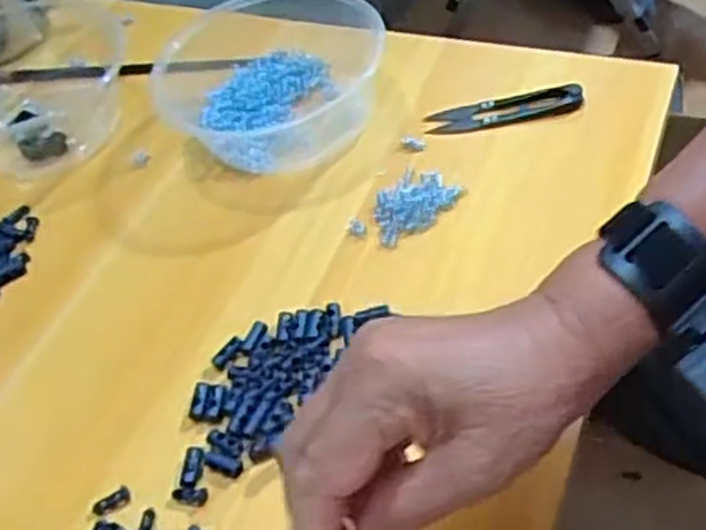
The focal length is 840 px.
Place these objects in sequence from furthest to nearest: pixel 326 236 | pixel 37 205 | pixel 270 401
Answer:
pixel 37 205
pixel 326 236
pixel 270 401

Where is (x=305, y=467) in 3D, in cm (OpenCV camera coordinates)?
(-1.5, 7.0, 31.3)

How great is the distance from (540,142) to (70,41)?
370mm

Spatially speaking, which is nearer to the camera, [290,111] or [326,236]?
[326,236]

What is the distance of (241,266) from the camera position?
20.39 inches

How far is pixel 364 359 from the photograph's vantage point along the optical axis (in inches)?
11.80

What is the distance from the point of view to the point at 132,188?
1.823 ft

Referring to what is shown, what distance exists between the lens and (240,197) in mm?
539

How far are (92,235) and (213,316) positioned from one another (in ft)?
0.36

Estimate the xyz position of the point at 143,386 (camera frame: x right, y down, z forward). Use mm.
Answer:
(-107, 63, 488)

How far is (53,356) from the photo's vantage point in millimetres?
515

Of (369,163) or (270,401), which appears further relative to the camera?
(369,163)

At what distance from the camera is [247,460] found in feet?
1.42

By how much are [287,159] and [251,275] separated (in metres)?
0.08

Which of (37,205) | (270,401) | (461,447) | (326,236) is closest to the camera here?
(461,447)

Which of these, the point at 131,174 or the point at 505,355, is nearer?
the point at 505,355

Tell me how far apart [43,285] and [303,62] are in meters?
0.21

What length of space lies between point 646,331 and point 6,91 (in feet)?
1.70

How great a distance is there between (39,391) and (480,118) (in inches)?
11.53

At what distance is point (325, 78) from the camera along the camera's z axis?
0.59 metres

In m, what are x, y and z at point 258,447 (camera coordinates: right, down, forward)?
(-0.042, 0.087, 0.432)

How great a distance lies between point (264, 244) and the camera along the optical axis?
0.52 metres

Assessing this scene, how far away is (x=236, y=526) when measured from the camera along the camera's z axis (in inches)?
16.26
